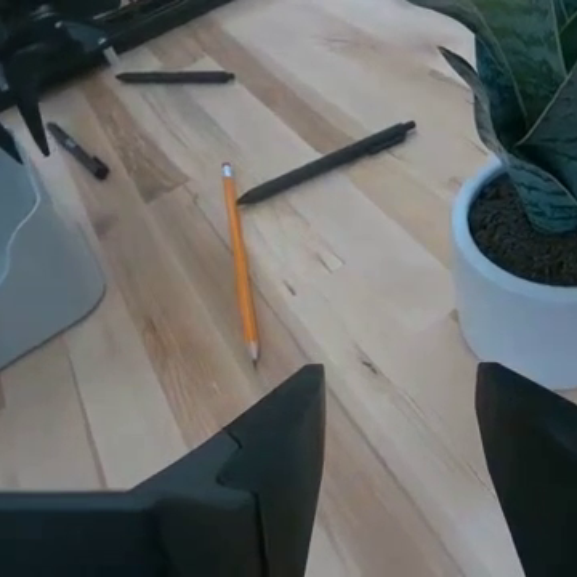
If the gripper moves 20 cm in the direction it points, is it still short of the white pot at [566, 281], or not? Format: JSON

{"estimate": false}

I need the approach-axis distance from the fingertips to the orange pencil at [238, 255]. [cm] Format: JSON

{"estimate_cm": 23.9}

left shift needed to align gripper with the orange pencil at [238, 255]? Format: JSON

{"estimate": true}

The white pot at [566, 281], left or right of the fingertips, and how much (cm)? Format: JSON Use signs: + is left.

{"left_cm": -7.4}

